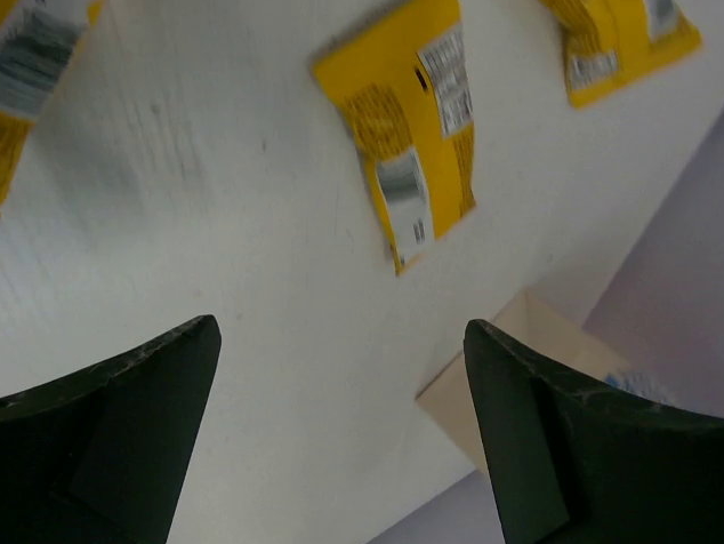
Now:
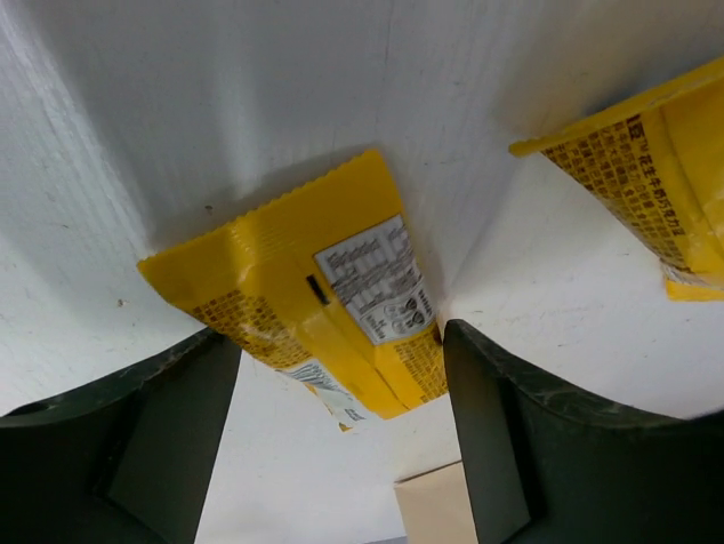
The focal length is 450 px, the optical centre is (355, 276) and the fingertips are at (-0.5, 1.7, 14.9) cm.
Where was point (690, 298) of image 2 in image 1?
[587, 102]
